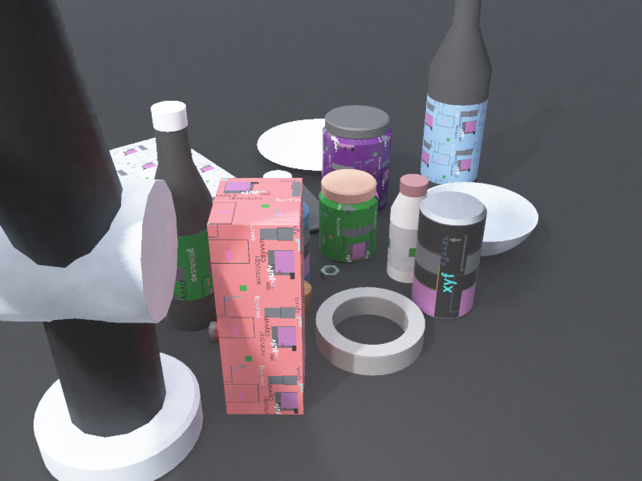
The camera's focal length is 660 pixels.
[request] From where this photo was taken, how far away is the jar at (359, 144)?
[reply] 815 millimeters
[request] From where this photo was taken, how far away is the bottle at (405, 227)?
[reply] 715 millimeters
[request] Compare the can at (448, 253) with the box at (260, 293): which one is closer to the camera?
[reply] The box
